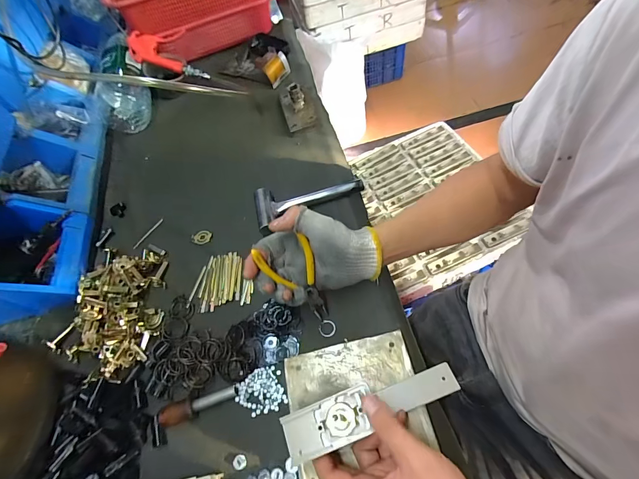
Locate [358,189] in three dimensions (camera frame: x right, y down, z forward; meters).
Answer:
(0.063, -0.080, 0.523)

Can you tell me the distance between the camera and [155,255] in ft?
1.73

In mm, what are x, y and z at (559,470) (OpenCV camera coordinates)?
(295, 283, 398)

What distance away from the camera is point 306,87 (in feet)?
2.21

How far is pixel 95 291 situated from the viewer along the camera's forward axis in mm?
486

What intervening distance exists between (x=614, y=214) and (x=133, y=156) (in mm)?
771

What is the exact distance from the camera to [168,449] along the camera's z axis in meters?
0.40

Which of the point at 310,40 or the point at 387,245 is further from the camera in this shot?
the point at 310,40

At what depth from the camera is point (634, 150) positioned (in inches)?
8.42

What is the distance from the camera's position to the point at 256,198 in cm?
53.3

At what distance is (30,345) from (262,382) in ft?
1.19

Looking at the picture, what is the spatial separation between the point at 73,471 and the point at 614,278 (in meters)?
0.59

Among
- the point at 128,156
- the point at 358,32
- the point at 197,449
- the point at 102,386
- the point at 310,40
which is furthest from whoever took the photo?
the point at 358,32

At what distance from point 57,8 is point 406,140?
1.01 meters

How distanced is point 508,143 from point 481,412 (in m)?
0.35

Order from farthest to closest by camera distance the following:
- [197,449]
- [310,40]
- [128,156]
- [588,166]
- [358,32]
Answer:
[358,32] → [310,40] → [128,156] → [197,449] → [588,166]

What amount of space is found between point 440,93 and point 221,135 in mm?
1734

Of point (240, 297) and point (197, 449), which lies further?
point (240, 297)

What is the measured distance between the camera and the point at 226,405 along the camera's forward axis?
1.331 feet

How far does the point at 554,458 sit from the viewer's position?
15.82 inches

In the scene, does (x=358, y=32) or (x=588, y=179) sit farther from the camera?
(x=358, y=32)

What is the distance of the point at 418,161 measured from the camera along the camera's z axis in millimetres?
1054

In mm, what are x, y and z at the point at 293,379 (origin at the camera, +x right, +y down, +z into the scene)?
(-31, 169, 391)
